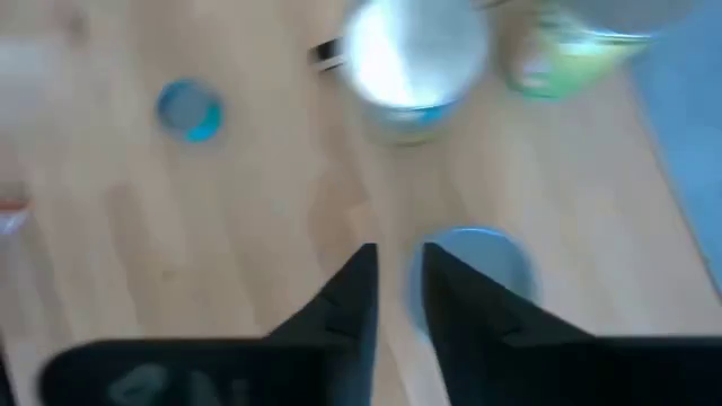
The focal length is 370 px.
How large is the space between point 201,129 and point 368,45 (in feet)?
1.000

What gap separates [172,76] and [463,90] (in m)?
0.406

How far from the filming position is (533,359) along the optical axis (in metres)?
0.051

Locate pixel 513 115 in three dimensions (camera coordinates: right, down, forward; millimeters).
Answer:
(109, -62, 258)

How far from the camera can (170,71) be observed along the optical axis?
0.447 meters

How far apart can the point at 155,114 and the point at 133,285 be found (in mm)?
211

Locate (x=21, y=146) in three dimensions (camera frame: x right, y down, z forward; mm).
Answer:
(-437, -73, 467)

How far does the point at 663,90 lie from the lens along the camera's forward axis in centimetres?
38.7

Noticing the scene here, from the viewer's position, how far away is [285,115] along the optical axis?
429mm

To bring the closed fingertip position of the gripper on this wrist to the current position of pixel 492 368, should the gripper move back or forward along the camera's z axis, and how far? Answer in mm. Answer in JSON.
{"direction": "back", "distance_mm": 47}

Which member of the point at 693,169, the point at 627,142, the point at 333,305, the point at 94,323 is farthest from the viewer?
the point at 94,323

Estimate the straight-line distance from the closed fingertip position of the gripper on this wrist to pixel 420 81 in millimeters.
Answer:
101

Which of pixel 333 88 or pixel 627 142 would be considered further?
pixel 333 88

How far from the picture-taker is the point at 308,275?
0.419 metres

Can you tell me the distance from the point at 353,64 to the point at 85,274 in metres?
0.463

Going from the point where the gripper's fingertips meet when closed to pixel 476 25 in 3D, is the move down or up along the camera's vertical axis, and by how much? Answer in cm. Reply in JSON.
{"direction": "up", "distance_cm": 10.2}

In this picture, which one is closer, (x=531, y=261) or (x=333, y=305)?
(x=333, y=305)

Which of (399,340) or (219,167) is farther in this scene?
(219,167)

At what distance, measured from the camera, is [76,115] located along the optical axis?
1.509ft

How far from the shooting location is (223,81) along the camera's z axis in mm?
439

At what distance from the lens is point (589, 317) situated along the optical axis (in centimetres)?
24.7

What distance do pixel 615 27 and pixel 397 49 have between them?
9.8 centimetres

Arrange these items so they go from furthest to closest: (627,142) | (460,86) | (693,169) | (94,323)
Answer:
(94,323), (693,169), (627,142), (460,86)

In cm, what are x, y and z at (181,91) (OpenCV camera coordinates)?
(-20.6, -12.7, 41.8)

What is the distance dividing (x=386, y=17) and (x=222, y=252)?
34.3cm

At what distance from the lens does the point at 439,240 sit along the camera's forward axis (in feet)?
0.853

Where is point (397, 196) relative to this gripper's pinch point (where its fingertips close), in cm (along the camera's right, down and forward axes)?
(1.6, -2.3, 15.6)
